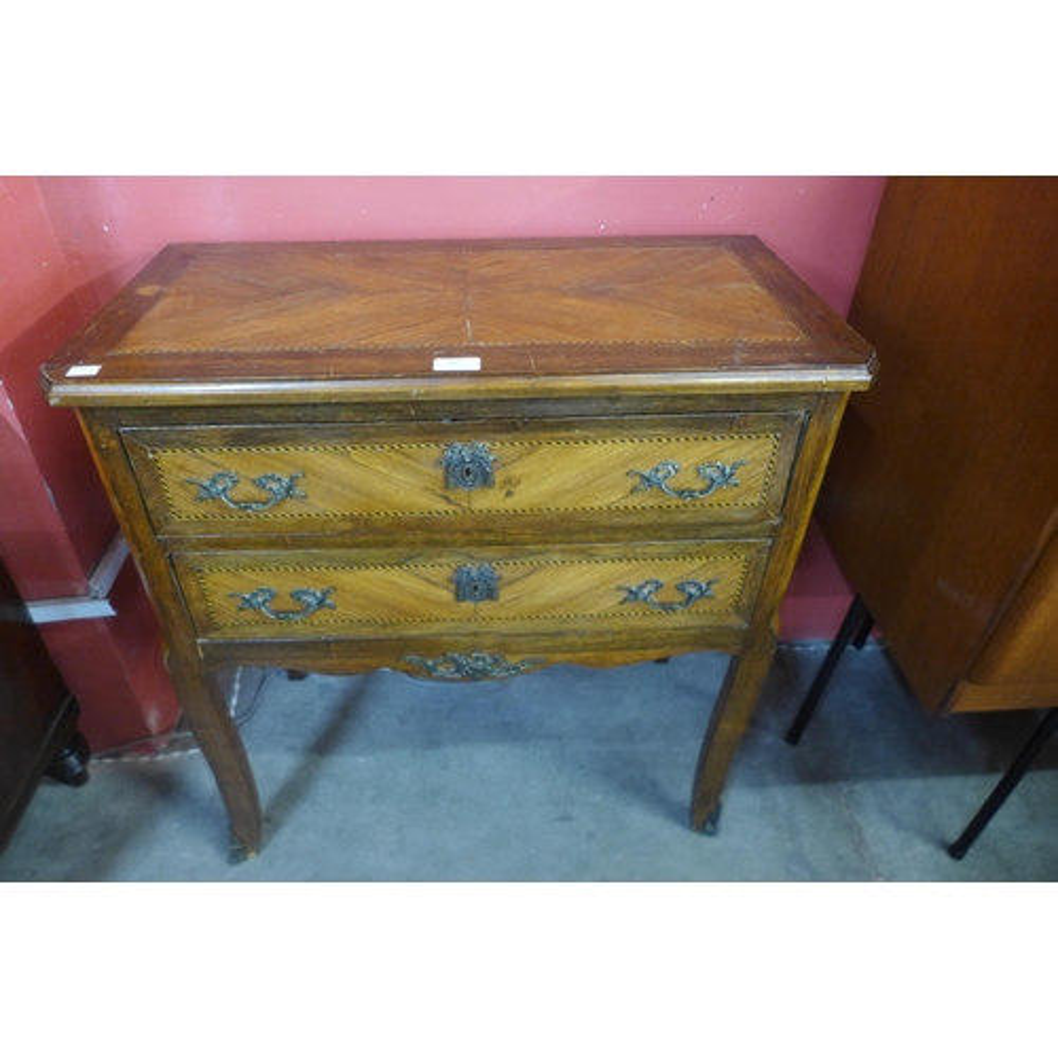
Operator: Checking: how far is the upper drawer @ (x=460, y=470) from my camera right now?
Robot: About 102.5 cm.
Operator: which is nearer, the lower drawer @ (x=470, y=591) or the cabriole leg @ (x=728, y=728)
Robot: The lower drawer sits closer.
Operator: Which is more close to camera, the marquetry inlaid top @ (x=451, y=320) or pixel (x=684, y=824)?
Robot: the marquetry inlaid top @ (x=451, y=320)
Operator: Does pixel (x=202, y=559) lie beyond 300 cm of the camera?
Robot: No
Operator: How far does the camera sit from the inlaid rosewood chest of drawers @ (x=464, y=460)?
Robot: I'd say 102.0 cm.
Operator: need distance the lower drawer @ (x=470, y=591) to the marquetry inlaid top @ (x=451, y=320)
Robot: Best guess: 28.6 cm.
